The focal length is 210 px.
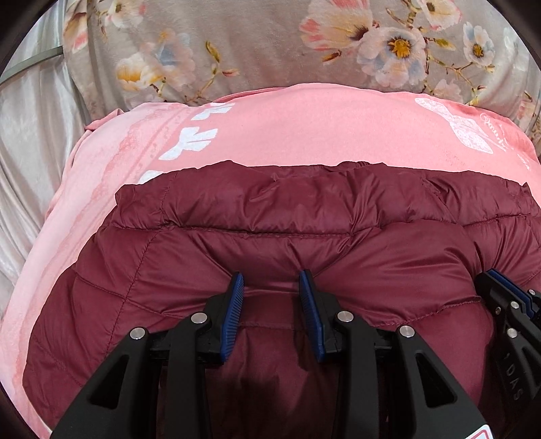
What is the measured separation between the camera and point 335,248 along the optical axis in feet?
0.382

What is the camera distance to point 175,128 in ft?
1.262

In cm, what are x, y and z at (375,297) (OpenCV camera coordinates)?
(5.0, 3.4, 8.9)

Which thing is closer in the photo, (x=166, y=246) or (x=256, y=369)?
(x=256, y=369)

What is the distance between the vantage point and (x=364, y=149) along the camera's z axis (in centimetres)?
25.5

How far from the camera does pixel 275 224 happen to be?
12.7cm

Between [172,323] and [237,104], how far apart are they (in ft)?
1.595

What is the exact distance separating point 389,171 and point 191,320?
0.161 m

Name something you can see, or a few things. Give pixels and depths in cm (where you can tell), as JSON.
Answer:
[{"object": "pink blanket", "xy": [304, 135], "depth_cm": 29.9}, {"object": "grey floral quilt", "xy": [271, 44]}, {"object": "quilted jacket", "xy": [304, 236], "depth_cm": 12.3}]

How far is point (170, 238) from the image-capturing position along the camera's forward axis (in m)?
0.128

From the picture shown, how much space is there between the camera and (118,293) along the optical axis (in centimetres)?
10.0

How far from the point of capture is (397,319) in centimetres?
7.9

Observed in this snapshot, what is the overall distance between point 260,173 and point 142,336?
0.135 metres

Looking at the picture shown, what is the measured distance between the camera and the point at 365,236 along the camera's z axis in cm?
11.6

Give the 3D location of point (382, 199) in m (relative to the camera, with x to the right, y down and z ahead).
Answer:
(0.071, -0.017, 0.121)

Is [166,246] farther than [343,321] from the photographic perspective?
Yes

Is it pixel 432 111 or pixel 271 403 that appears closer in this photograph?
pixel 271 403

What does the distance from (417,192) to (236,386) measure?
6.45 inches
